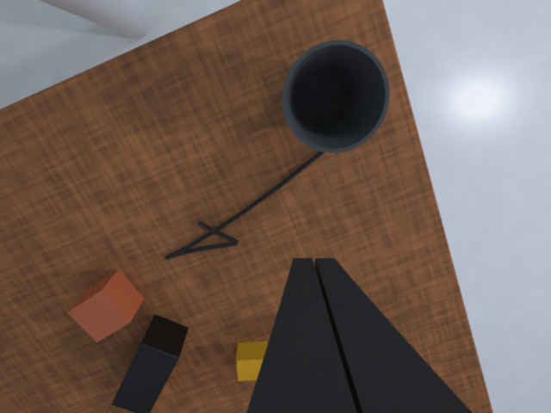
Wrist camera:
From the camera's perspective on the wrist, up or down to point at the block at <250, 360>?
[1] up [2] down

2

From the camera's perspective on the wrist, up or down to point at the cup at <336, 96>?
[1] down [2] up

2

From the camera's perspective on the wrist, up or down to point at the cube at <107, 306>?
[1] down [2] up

1

